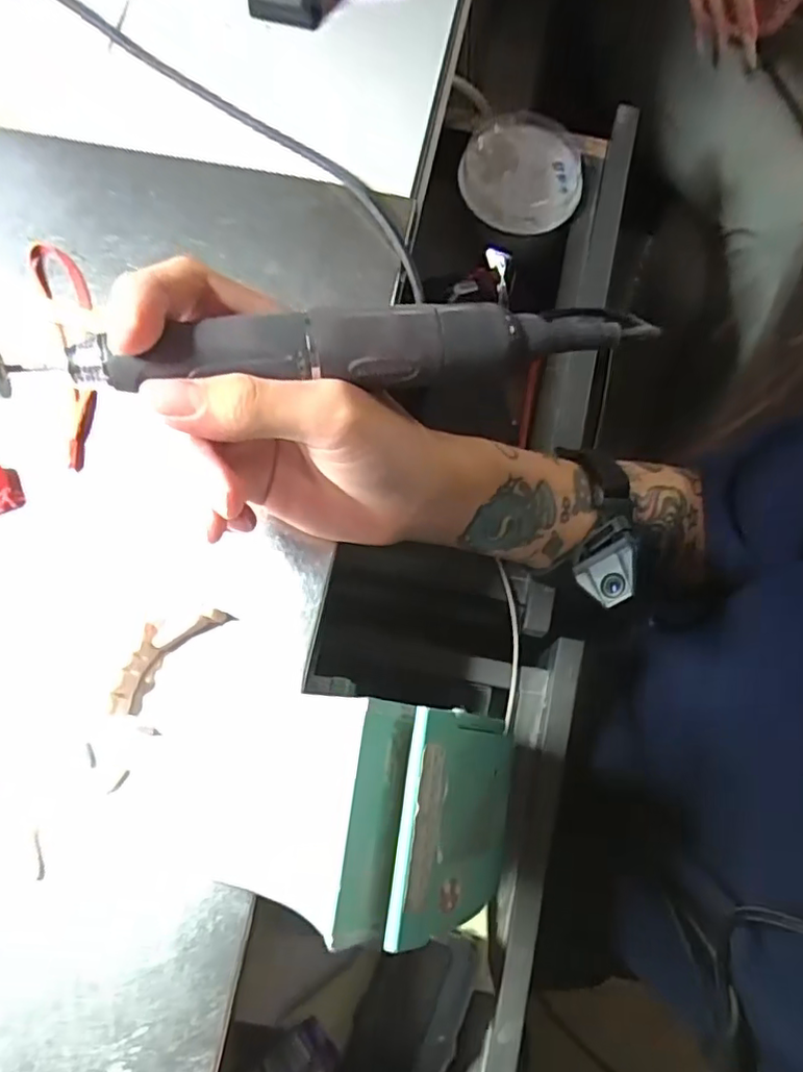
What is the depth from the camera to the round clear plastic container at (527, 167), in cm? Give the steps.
Edges: (456, 177), (583, 176)
Physical span across the line of sight ≈ 9.2 cm
Span in pixels = √((583 − 456)² + (177 − 176)²) = 127 px
Focal length ≈ 620 px
Depth = focal length × physical span ÷ span in pixels = 620 × 9.2 ÷ 127 = 44.9 cm
